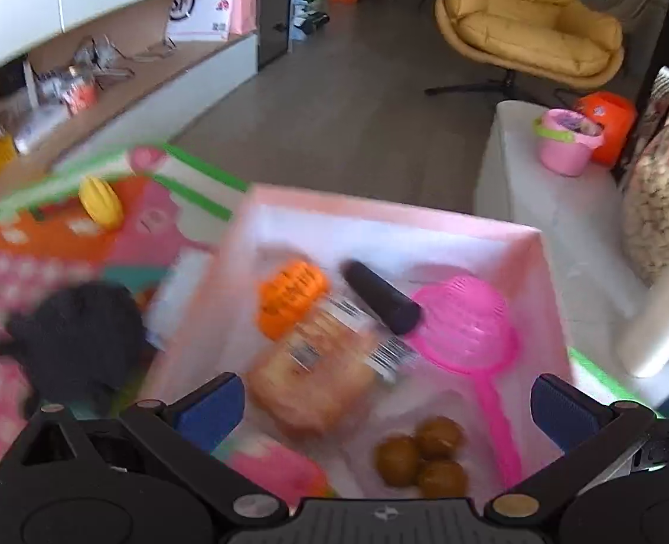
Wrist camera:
Prompt: Which of the two, pixel <662, 113> or pixel <471, 233>, is further from the camera?
Response: Pixel <662, 113>.

Prompt: Which of the two, pixel <620, 194> or pixel <286, 451>, is further from the camera?
Response: Pixel <620, 194>.

Prompt: Which of the two, pixel <636, 200> or pixel <406, 181>, is further from the camera?
Response: Pixel <406, 181>.

